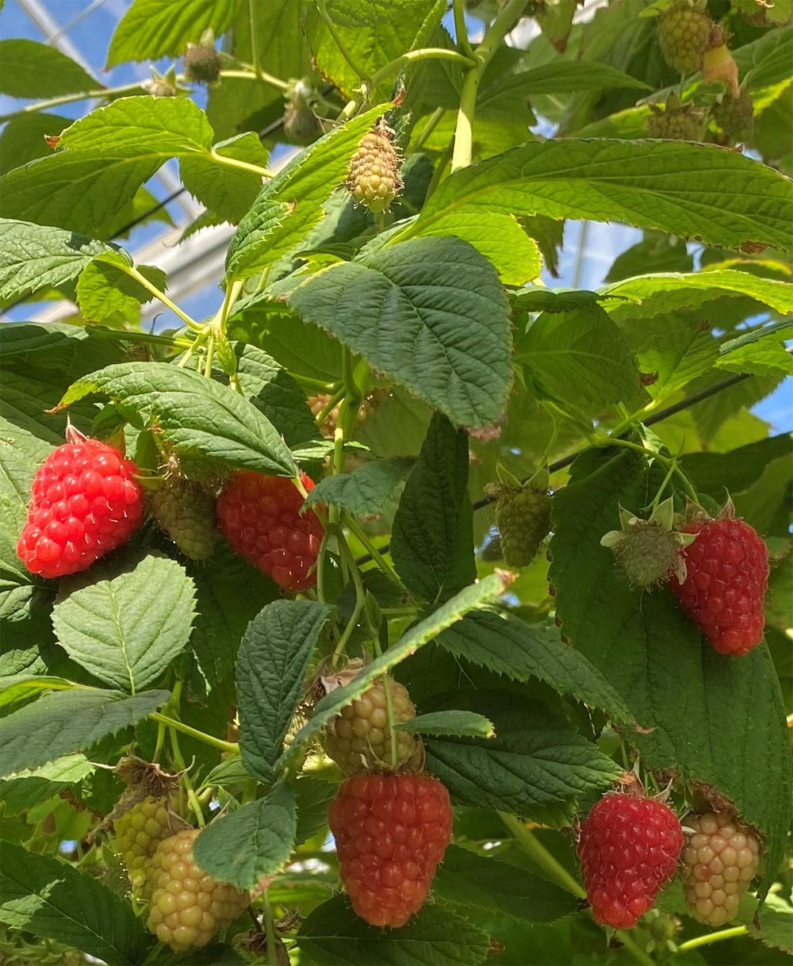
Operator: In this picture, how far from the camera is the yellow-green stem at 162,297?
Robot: 378 mm
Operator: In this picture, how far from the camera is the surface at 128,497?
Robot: 346 mm
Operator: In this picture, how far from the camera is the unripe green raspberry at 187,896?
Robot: 305 mm
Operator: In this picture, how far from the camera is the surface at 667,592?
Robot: 374 mm
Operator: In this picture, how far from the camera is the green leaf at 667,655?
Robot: 361 mm
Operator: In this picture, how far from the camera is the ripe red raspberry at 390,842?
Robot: 301 mm
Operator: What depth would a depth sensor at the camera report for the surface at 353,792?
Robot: 305 mm
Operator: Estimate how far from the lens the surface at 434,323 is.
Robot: 316 mm
